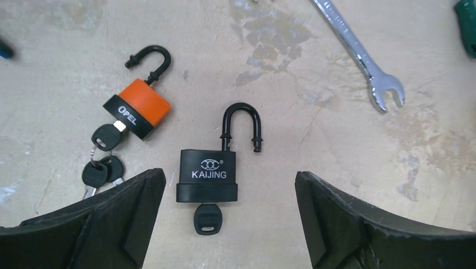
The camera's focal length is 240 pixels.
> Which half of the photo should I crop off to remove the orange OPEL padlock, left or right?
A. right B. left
B
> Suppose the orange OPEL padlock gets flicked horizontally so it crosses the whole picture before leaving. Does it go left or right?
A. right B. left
A
